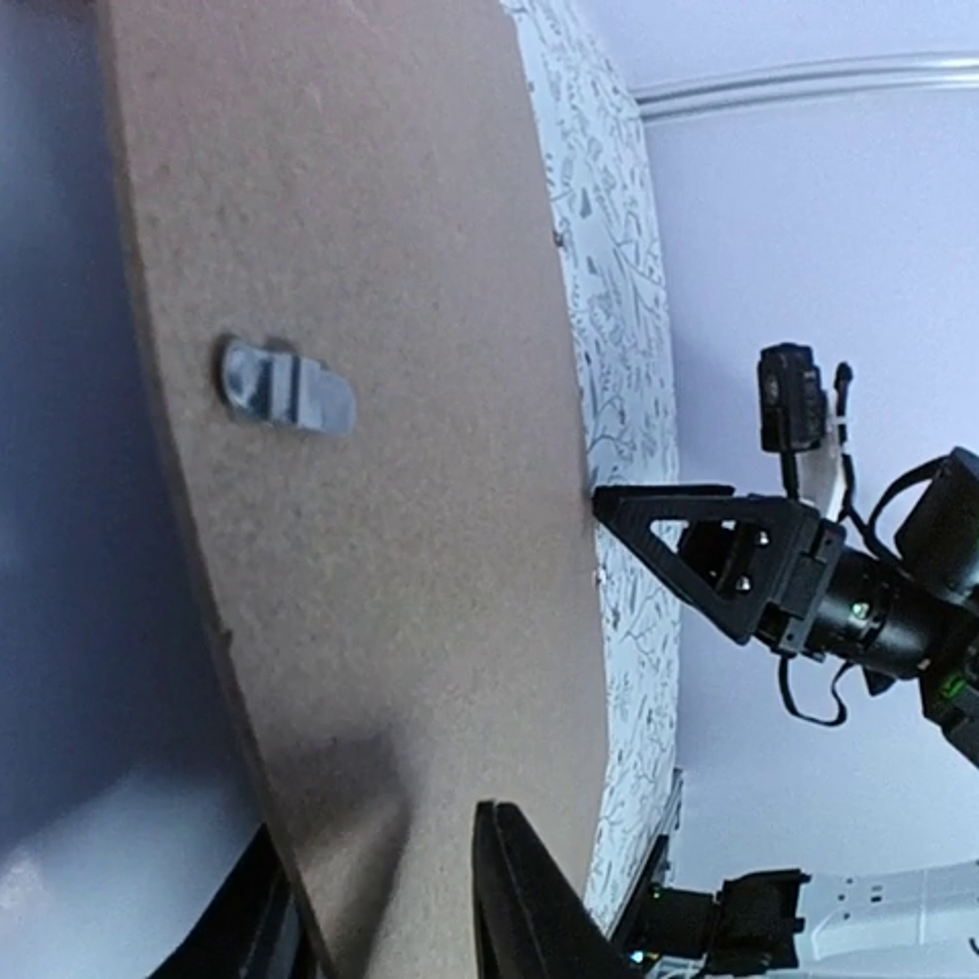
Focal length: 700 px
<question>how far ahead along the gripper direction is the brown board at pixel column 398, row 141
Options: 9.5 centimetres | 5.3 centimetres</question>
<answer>9.5 centimetres</answer>
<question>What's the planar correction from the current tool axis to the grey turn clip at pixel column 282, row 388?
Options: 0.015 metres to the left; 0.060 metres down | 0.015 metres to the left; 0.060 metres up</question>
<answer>0.015 metres to the left; 0.060 metres up</answer>
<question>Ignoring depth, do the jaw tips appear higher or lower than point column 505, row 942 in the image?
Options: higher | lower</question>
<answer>higher</answer>
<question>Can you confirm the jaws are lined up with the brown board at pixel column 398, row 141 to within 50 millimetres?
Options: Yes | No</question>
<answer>No</answer>
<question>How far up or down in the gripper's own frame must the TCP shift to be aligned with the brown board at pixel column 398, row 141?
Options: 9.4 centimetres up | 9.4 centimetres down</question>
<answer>9.4 centimetres up</answer>
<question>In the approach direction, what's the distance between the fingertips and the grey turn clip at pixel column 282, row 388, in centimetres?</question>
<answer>2.1 centimetres</answer>
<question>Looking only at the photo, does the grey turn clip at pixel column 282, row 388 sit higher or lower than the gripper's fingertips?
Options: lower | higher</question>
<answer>higher</answer>
